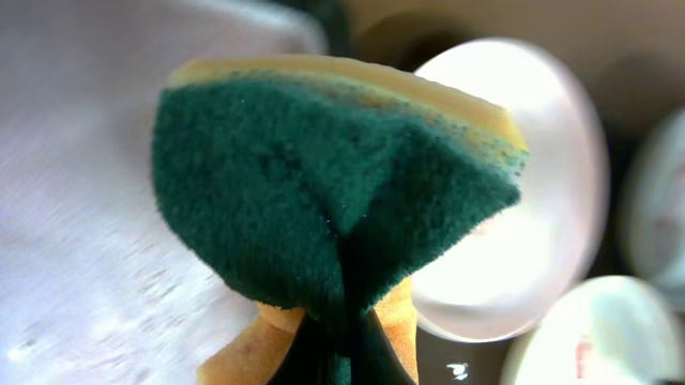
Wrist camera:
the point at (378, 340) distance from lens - 7.0 centimetres.
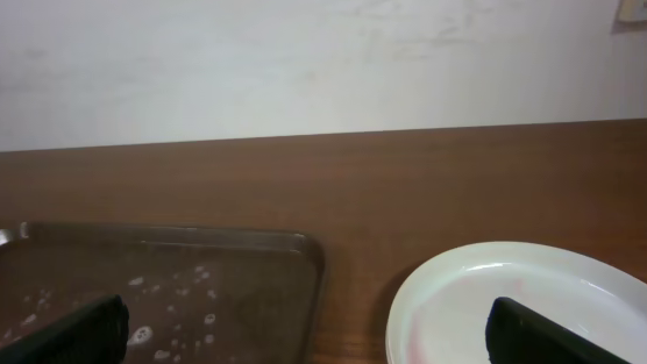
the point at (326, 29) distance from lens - 55.9 centimetres.
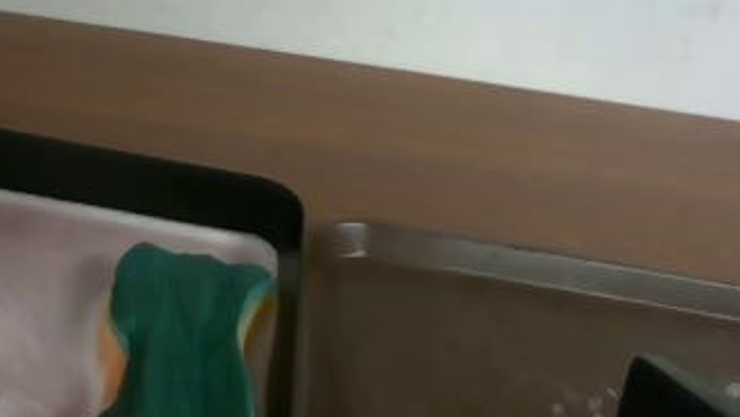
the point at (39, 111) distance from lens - 44.9 centimetres.
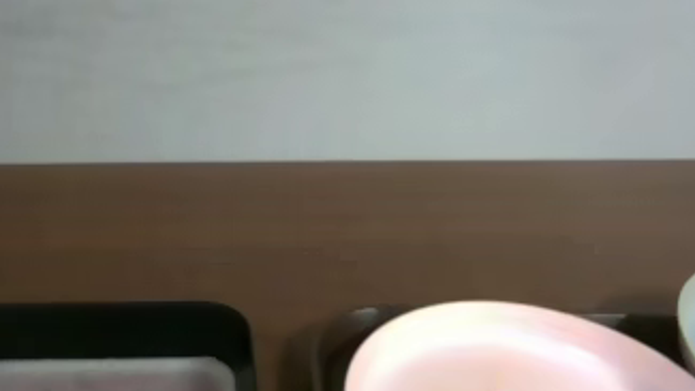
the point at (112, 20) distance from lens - 55.9 centimetres.
